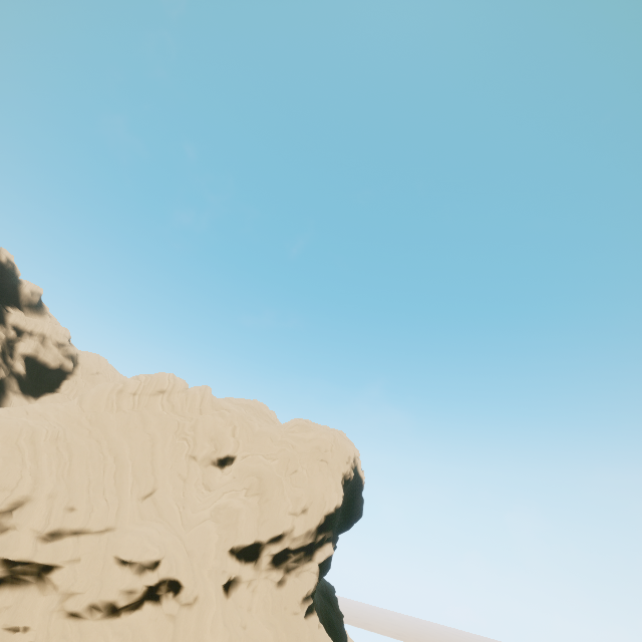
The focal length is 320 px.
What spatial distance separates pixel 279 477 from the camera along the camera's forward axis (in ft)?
104

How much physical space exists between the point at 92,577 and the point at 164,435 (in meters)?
13.4

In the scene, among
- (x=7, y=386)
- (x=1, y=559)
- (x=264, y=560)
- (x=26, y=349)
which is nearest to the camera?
(x=1, y=559)

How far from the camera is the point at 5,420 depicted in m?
27.5

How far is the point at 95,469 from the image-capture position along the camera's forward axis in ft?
93.0

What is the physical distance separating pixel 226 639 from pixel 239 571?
4261mm

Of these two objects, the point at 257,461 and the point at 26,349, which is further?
the point at 26,349

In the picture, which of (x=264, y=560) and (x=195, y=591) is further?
(x=264, y=560)

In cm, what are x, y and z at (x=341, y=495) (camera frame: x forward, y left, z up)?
(3259, -209, -1767)

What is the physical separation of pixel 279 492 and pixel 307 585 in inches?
306

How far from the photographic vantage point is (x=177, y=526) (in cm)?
2825

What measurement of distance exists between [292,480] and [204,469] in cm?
984

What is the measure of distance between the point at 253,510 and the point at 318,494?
6.50 metres

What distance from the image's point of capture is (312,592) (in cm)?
2852

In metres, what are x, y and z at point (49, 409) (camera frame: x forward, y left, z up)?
(33.59, 28.40, -9.29)

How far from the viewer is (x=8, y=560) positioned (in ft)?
71.7

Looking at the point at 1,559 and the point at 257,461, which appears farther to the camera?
the point at 257,461

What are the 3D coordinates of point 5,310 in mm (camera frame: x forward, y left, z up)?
(78312, 76967, 2570)

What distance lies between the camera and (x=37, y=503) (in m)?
23.7

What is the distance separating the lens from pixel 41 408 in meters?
33.4

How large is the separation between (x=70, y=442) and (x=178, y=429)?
32.8ft

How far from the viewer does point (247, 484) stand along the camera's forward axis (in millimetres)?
30906

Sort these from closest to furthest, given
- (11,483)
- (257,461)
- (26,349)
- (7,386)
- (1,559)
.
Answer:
(1,559)
(11,483)
(257,461)
(7,386)
(26,349)
